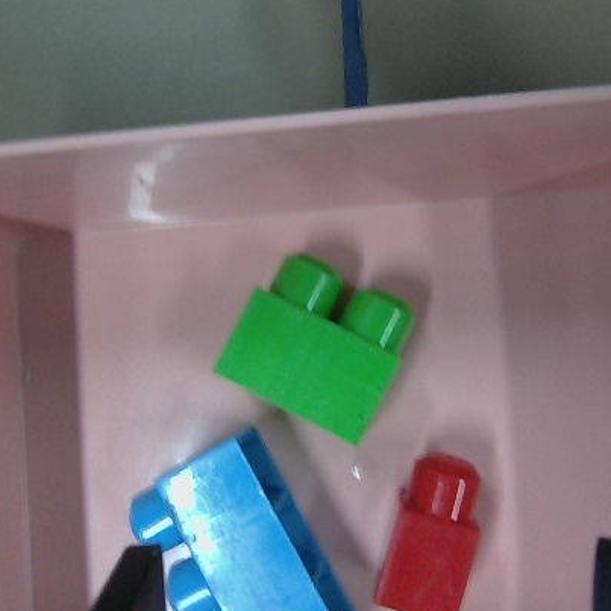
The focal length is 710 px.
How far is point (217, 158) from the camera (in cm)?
22.4
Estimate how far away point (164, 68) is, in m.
0.315
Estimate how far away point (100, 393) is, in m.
0.312
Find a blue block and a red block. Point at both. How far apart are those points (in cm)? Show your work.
Blue block: pixel (256, 569), depth: about 26.6 cm
Red block: pixel (426, 570), depth: about 26.2 cm
Difference in the image plane: about 6.3 cm
Depth difference = 26.6 - 26.2 = 0.4 cm
Straight-line distance = sqrt(difference in the image plane^2 + depth difference^2) = sqrt(6.3^2 + 0.4^2) = 6.3 cm
